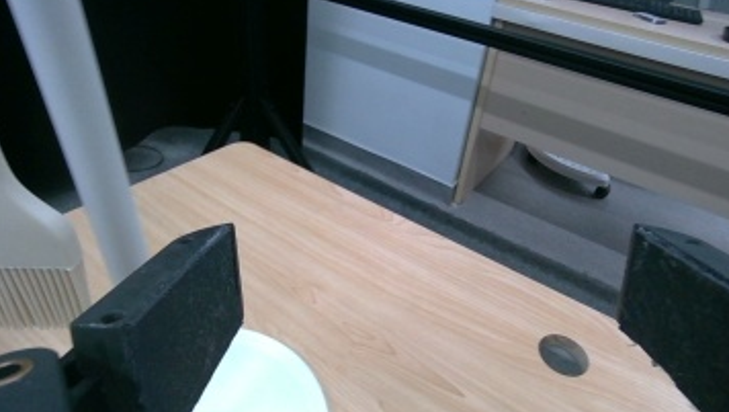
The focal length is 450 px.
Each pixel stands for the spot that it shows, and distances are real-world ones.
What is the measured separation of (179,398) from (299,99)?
1.57 m

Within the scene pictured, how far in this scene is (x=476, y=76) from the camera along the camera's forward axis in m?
1.40

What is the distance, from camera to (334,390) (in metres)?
0.38

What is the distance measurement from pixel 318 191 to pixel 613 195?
5.447ft

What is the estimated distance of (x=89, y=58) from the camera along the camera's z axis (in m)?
0.16

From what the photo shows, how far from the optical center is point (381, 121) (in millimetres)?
1691

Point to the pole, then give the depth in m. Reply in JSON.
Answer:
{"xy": [72, 124], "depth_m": 0.169}

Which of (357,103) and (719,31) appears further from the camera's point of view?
(357,103)

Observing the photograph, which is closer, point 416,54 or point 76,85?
point 76,85

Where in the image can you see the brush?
[11,236]

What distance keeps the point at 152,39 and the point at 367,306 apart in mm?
1530

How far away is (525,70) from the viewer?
1339 millimetres

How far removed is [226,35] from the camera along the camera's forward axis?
184.4cm

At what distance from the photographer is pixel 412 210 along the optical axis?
64.41 inches

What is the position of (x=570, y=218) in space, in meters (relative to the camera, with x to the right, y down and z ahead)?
(0.796, 0.047, 1.670)

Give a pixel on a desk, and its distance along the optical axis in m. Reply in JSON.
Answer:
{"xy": [623, 121], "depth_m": 1.233}

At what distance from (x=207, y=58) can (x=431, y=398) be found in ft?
5.80

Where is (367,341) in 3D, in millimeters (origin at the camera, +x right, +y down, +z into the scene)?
(4, 129, 422)

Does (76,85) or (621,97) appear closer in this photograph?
(76,85)

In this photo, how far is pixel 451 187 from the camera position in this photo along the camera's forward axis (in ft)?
5.42
